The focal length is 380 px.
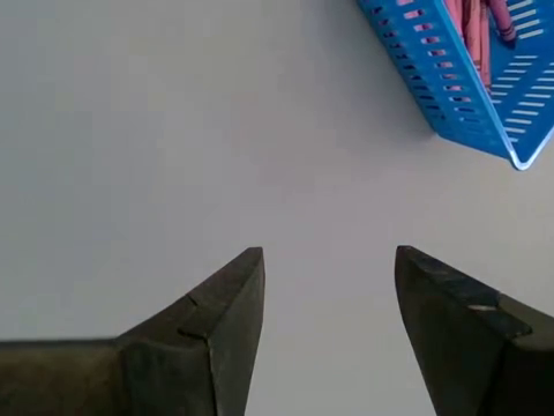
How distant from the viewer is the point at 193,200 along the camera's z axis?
17.7cm

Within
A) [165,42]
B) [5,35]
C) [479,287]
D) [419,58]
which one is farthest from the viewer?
[419,58]

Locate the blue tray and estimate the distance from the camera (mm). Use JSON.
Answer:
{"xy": [469, 104], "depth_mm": 177}

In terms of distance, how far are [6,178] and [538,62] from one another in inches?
11.43

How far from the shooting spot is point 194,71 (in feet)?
0.551

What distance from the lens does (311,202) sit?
0.666 feet

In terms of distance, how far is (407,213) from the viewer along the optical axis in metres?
0.233

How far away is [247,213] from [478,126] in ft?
0.411

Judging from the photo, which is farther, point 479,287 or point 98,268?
point 98,268

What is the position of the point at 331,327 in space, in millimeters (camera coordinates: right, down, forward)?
(33, 72, 223)

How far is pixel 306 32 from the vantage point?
0.611 feet

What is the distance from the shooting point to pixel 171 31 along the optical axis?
16.1 cm

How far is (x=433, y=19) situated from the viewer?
153mm

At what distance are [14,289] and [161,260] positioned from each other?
0.057 meters

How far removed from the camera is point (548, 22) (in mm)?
219

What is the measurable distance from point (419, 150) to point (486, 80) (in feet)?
0.189

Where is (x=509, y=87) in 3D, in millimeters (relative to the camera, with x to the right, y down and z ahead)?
(146, -76, 226)

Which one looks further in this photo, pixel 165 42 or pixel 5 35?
pixel 165 42

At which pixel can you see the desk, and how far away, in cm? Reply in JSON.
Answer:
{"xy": [99, 139], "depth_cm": 15.7}
